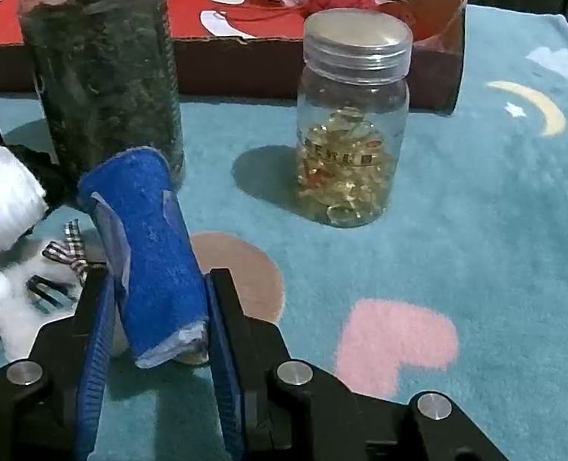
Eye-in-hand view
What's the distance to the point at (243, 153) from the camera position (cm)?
approx. 22.5 cm
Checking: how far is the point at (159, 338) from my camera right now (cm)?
approx. 10.4 cm
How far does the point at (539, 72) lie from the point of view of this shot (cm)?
approx. 31.7 cm
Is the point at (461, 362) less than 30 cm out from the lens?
yes
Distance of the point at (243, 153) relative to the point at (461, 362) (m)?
approx. 0.140 m
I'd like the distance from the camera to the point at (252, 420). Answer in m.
approx. 0.075 m
